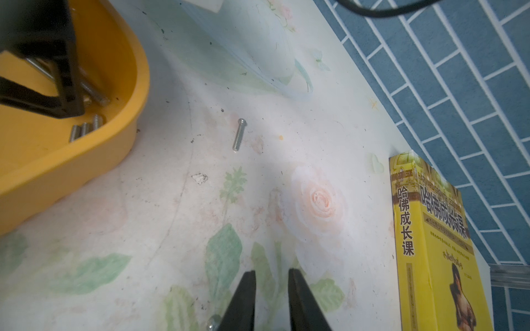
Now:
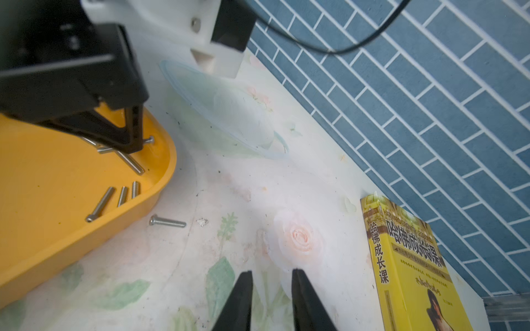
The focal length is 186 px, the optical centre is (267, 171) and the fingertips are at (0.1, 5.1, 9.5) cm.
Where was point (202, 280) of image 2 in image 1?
[201, 252]
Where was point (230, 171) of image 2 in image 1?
[237, 111]
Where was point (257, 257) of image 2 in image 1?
[269, 224]
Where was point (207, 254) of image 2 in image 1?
[206, 220]
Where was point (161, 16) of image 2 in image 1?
out of view
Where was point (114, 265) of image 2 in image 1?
[75, 234]
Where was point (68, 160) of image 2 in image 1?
out of view
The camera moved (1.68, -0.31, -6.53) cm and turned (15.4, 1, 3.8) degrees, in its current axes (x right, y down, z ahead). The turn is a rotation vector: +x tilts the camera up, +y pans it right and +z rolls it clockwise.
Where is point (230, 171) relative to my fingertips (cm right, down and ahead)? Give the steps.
In image 1: (237, 111)
Lens distortion: small
Corrected for the turn = (237, 111) rotated by (-15.4, -1, -3.8) degrees = (233, 165)
Disparity in y = 165 - 171 = -6 px, too small to triangulate
Depth ≈ 28.3 cm
Right of the camera = (x - centre x) * depth / focal length = (230 - 267) * 28.3 / 186 = -5.6 cm
Down from the camera = (y - centre y) * depth / focal length = (171 - 171) * 28.3 / 186 = 0.0 cm
From the fingertips = (right, down, depth) - fingertips = (-5.6, 0.0, 28.3) - (0.1, 5.1, 9.5) = (-5.7, -5.1, 18.8) cm
Between the fingers? no
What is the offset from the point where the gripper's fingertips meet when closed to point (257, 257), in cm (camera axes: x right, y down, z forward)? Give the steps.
In image 1: (269, 224)
Lens distortion: small, but non-square pixels can throw off triangulation
Depth ≈ 23.4 cm
Right of the camera ≈ -1.3 cm
Down from the camera ≈ 10.1 cm
From the fingertips = (right, down, depth) - fingertips = (-1.3, 10.1, 23.4) - (0.1, 5.1, 9.5) = (-1.4, 5.0, 13.9) cm
Between the fingers? no
